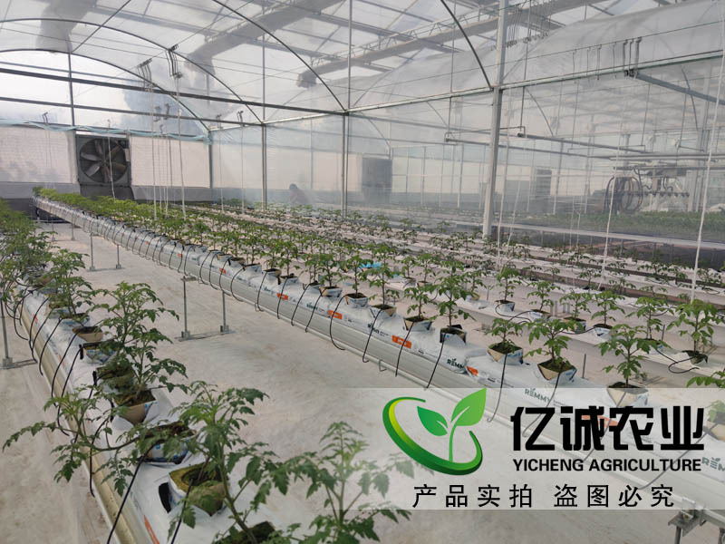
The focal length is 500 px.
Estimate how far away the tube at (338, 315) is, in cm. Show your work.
Opposite edges: (340, 298), (344, 350)
Physical span ≈ 29.0 cm
Apparent span = √((344 − 340)² + (350 − 298)²) = 52 px
Depth = focal length × physical span / apparent span = 500 × 29.0 / 52 = 278.8 cm
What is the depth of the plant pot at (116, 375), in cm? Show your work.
Opposite edges: (94, 375), (133, 375)
Physical span ≈ 13.3 cm
Apparent span = 133 − 94 = 39 px
Depth = focal length × physical span / apparent span = 500 × 13.3 / 39 = 170.5 cm
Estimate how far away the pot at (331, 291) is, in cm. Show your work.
Opposite edges: (320, 292), (341, 292)
Physical span ≈ 13.0 cm
Apparent span = 341 − 320 = 21 px
Depth = focal length × physical span / apparent span = 500 × 13.0 / 21 = 309.5 cm
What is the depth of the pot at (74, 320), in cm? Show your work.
Opposite edges: (60, 321), (89, 318)
Physical span ≈ 13.5 cm
Apparent span = √((89 − 60)² + (321 − 318)²) = 29 px
Depth = focal length × physical span / apparent span = 500 × 13.5 / 29 = 232.8 cm
